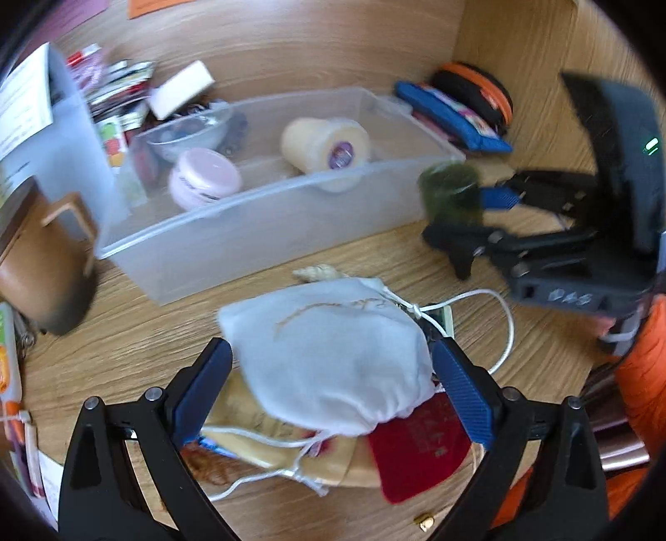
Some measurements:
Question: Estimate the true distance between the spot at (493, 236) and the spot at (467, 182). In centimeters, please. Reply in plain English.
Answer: About 3.8 centimeters.

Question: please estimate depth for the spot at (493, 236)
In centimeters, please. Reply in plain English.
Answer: Depth: 11.5 centimeters.

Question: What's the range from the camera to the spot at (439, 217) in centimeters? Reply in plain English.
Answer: Close to 14.1 centimeters.

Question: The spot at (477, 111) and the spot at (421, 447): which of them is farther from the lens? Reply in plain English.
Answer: My answer is the spot at (477, 111).

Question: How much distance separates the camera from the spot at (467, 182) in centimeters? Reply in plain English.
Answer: Its depth is about 13.0 centimeters.

